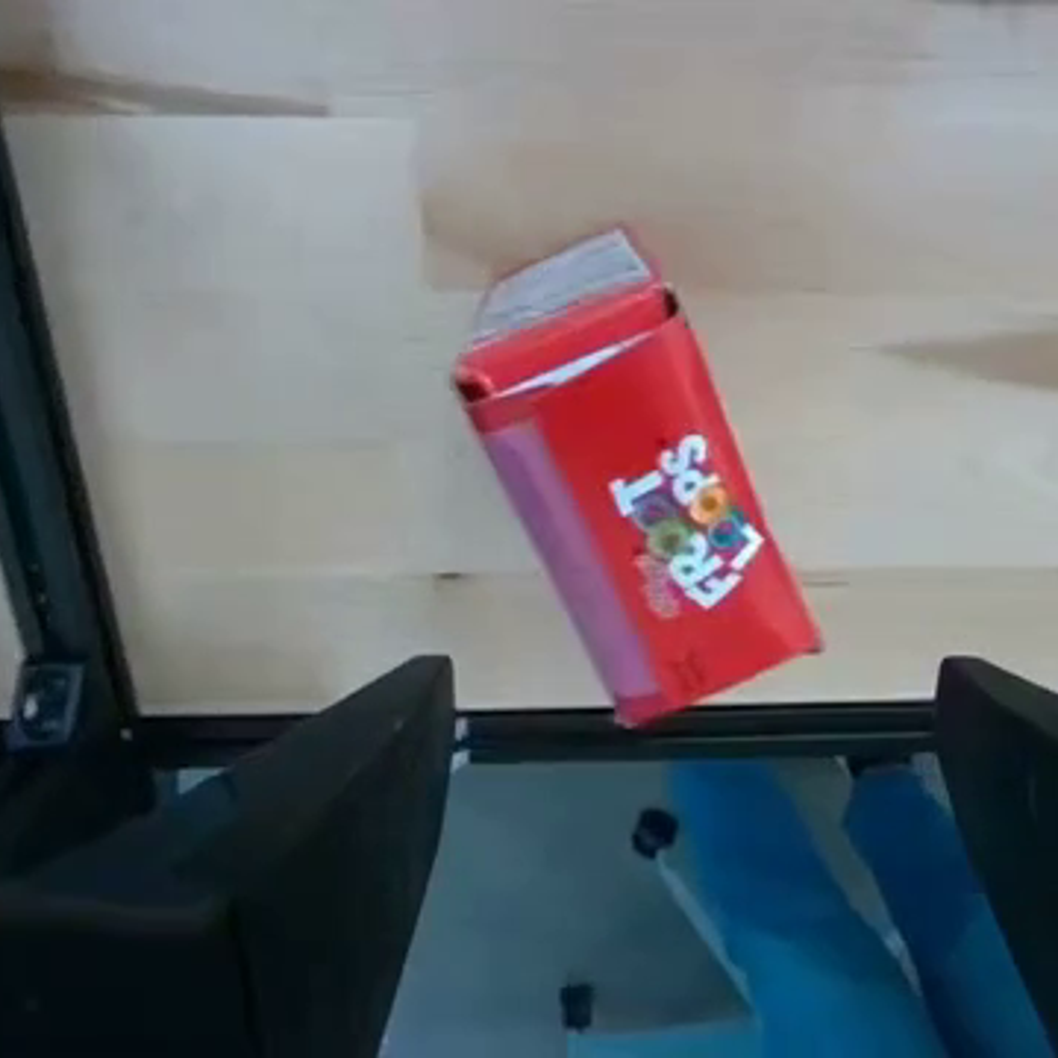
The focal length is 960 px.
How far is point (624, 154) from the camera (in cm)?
25.4
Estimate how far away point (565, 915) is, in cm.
131.1
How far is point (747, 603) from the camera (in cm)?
16.7
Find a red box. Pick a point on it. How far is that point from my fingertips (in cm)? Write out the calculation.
Where the fingertips would meet: pixel (708, 704), depth ≈ 11.0 cm
Red box: pixel (586, 383), depth ≈ 15.1 cm
Forward = object depth − fingertip depth = 15.1 − 11.0 = 4.1 cm
Right of the fingertips ≈ -1.5 cm
Down from the fingertips ≈ -4.3 cm
Straight-line distance = √(forward² + right² + down²) = √(4.1² + (-1.5)² + (-4.3)²) = 6.1 cm
